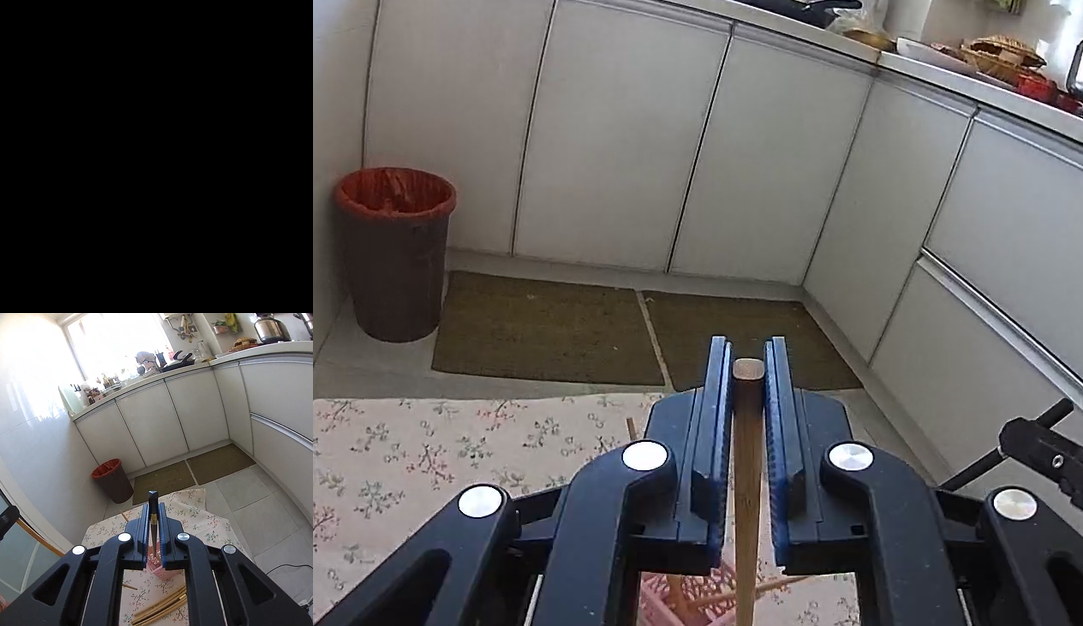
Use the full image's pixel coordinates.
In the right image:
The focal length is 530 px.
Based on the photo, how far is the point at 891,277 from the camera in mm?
1117

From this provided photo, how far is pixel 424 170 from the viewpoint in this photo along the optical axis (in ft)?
3.417

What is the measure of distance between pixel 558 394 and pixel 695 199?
56.8 centimetres

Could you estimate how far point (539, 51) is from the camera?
0.961 meters

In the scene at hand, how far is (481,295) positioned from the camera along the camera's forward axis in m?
1.181

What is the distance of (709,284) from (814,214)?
337 millimetres

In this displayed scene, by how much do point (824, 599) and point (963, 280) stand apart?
2.231 feet

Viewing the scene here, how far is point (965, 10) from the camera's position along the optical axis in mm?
1303

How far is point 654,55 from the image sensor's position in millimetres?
1025

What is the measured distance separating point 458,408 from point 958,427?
0.845 m

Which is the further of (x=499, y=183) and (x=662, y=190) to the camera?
(x=662, y=190)

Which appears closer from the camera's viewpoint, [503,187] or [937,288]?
[937,288]

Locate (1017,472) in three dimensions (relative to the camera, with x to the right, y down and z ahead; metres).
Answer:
(0.532, 0.297, 0.759)

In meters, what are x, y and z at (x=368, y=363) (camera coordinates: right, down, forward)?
(-0.646, 0.124, 0.891)

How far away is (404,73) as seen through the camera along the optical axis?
90.7 centimetres

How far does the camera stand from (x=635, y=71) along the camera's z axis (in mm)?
1037

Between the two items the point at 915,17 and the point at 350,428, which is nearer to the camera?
the point at 350,428
